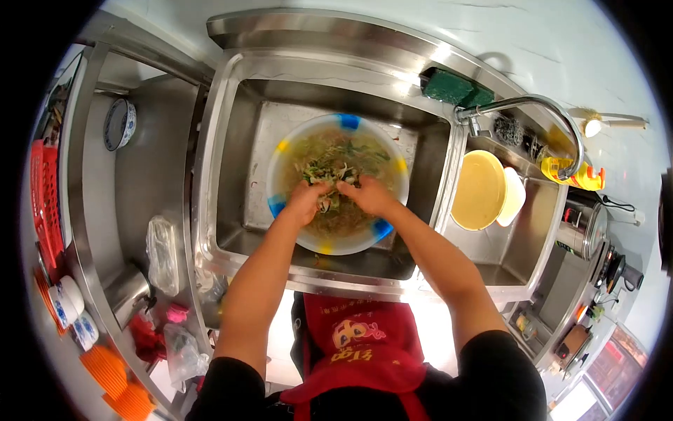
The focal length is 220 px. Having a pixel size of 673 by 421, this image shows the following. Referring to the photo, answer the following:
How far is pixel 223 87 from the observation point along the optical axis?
35.3cm

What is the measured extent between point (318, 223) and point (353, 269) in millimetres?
169

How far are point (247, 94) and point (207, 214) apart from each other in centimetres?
31.0

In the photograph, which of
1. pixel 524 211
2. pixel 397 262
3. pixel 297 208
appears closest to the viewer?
pixel 297 208

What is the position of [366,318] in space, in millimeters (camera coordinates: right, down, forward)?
(49, 263, 544)

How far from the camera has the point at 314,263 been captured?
540 mm

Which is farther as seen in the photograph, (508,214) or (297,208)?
(508,214)

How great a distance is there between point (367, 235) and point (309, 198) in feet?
0.756

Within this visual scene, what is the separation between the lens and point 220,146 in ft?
1.300

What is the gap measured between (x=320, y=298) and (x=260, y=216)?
1.041ft

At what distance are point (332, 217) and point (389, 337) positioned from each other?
0.358 meters

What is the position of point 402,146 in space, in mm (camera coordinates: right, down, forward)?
(166, -230, 613)

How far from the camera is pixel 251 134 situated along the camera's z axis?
1.771ft

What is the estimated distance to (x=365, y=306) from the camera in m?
0.602

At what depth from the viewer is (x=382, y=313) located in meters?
0.569

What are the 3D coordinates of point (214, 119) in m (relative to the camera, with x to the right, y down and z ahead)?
(-0.298, -0.229, 0.373)

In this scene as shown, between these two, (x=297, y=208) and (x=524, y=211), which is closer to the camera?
(x=297, y=208)

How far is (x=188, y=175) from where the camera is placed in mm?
531

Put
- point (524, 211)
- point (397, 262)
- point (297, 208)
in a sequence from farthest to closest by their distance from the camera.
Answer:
point (524, 211) > point (397, 262) > point (297, 208)

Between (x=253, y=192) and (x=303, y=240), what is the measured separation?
0.742ft

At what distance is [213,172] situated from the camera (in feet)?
1.345

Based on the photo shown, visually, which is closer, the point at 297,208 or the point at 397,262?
the point at 297,208

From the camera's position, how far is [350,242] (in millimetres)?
601
